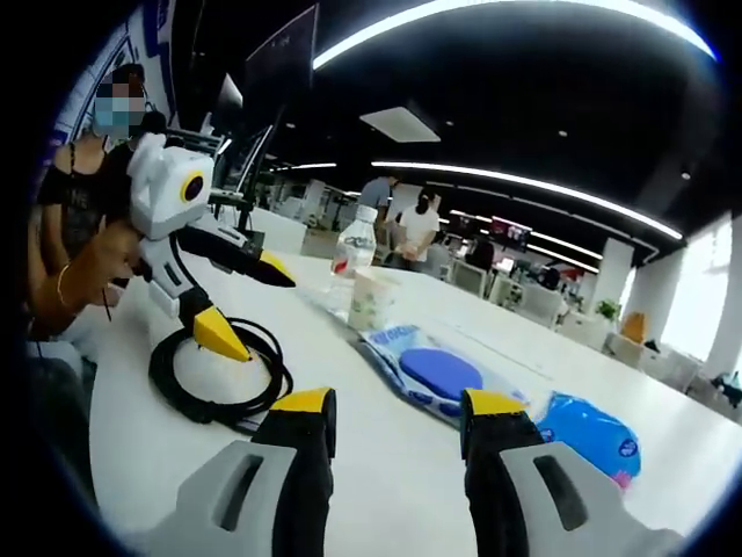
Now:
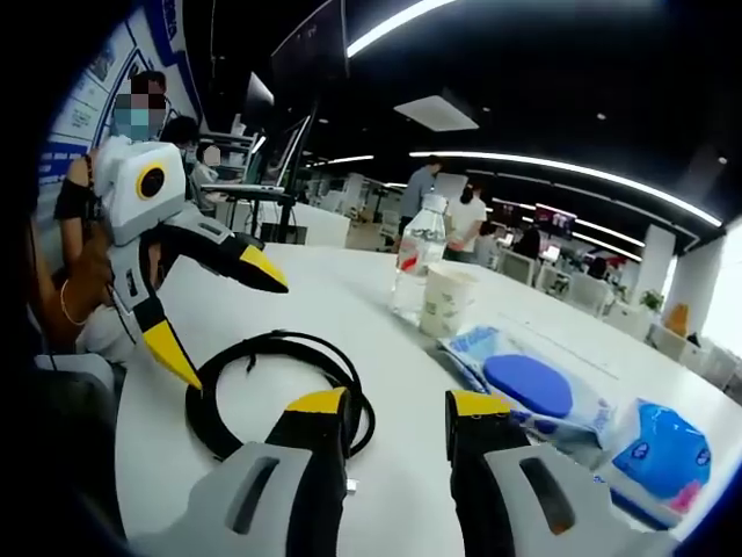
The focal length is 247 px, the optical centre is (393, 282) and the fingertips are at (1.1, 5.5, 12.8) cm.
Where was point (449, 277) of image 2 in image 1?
[371, 279]
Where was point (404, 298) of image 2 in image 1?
[336, 298]
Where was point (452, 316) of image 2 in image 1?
[375, 314]
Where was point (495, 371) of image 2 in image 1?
[409, 362]
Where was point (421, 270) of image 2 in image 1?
[350, 274]
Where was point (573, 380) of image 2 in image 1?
[487, 372]
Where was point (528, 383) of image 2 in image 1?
[438, 373]
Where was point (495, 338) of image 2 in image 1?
[415, 334]
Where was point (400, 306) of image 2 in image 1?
[333, 306]
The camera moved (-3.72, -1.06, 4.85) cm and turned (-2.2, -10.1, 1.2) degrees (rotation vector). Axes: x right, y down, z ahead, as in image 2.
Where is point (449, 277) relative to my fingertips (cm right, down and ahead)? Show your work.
Same point in image 1: (371, 279)
Lens distortion: small
Corrected for the turn = (371, 279) rotated by (2.2, 10.1, -1.2) degrees = (414, 269)
Shift in x = 414 - 449 = -35 px
Pixels from centre = 414 - 393 = 21 px
Depth = (focal length * move right - pixels from centre * move ahead) / shift = (247 * (-3.72) - 21 * 4.85) / (-35) = (-918.84 - 101.85) / (-35) = -1020.69 / (-35) = 29.2 cm
Right of the camera = (x - centre x) * depth / focal length = (449 - 393) * 29.2 / 247 = 6.6 cm
Down from the camera = (y - centre y) * depth / focal length = (277 - 282) * 29.2 / 247 = -0.6 cm
From the fingertips = (right, down, depth) - fingertips = (6.6, -0.6, 29.2) - (1.1, 5.5, 12.8) = (5.5, -6.1, 16.4) cm
Between the fingers? no
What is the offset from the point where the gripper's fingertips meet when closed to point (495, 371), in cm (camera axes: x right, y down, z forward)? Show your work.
Same point in image 1: (409, 362)
Lens distortion: too large to triangulate
Depth: about 23.1 cm
Right of the camera: about 10.7 cm
Down from the camera: about 9.4 cm
From the fingertips = (right, down, depth) - fingertips = (10.7, 9.4, 23.1) - (1.1, 5.5, 12.8) = (9.6, 3.9, 10.3) cm
Between the fingers? no
